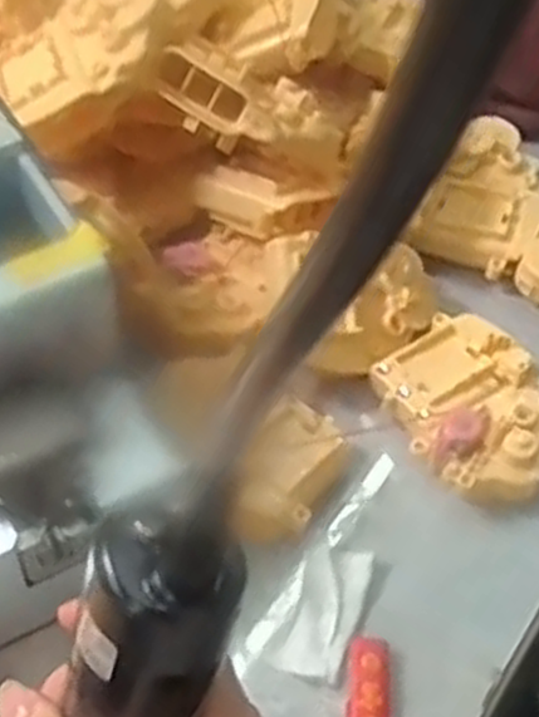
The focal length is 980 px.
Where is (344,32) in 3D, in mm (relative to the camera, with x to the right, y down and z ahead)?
(42, -185, 603)

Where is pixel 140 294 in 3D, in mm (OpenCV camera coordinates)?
(-64, -30, 489)

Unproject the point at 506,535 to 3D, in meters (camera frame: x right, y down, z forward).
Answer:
(0.114, 0.086, 0.476)

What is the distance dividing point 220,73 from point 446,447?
218mm

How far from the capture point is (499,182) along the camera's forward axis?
58.3 cm

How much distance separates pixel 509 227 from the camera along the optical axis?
0.565m

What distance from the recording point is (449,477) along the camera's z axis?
47.4 centimetres

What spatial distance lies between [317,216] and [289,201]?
28mm

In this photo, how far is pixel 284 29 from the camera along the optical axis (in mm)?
550

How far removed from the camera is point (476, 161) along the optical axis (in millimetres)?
589

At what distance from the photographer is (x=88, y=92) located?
487mm

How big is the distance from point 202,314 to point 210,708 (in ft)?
0.874

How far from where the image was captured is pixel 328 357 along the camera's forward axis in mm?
508

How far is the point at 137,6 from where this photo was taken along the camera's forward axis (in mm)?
498

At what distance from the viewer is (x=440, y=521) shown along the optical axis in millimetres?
478
